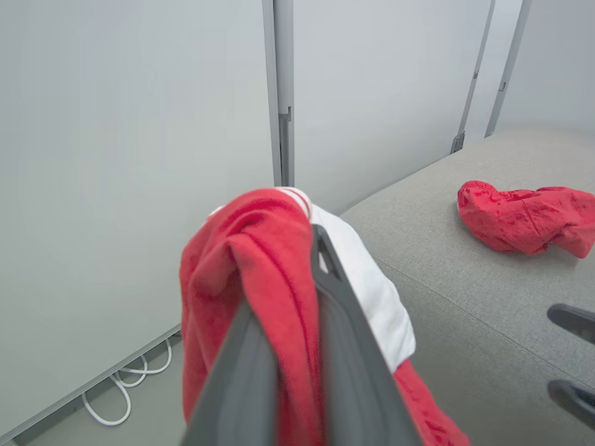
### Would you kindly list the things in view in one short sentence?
There is a red and white piece of fabric held by dark gripper fingers, another red piece of fabric, a grey surface, pale panels, a white cable and part of another dark gripper at the right edge.

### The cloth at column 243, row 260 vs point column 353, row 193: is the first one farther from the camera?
no

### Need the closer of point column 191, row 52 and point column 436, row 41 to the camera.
Should be point column 191, row 52.

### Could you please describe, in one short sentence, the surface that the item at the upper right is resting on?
It is resting on a plain grey surface with a fabric-like texture.

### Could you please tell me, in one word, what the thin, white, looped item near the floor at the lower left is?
Cable

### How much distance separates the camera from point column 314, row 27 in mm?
Point column 314, row 27 sits about 640 millimetres away.

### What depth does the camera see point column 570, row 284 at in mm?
Somewhere near 385 millimetres.

